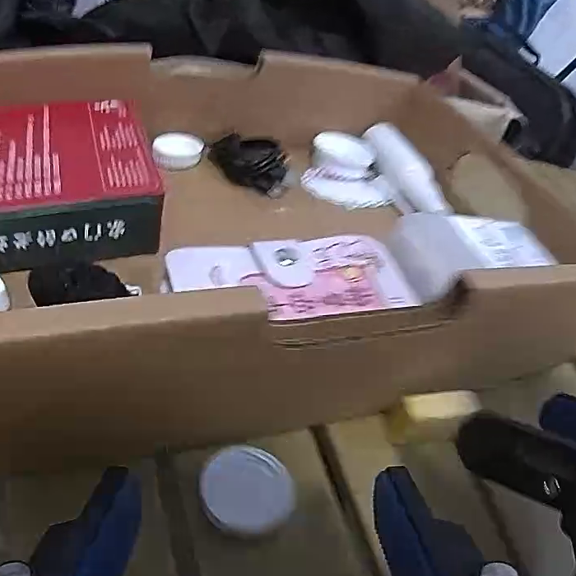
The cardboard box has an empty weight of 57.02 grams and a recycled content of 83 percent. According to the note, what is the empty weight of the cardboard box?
The cardboard box weighs 57.02 grams when empty.
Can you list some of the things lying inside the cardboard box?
Red and dark box, coiled black cable, pink-and-white wallet, white items
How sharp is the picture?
Rather soft and blurry
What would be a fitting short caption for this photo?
Gripper beside a cardboard box of odds and ends
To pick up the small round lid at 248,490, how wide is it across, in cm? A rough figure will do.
3
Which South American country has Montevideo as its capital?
Uruguay
